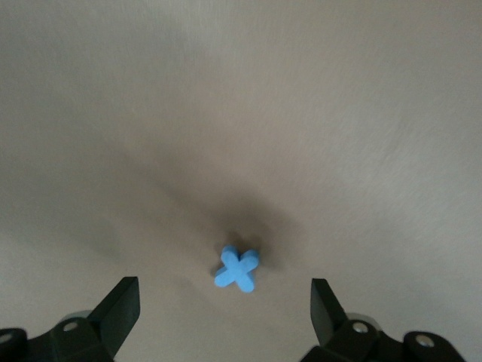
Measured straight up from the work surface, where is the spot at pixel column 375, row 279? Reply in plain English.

Its height is 0.000 m.

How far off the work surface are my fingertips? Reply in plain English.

The tips are 0.018 m up.

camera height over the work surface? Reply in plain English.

It's 0.164 m up.

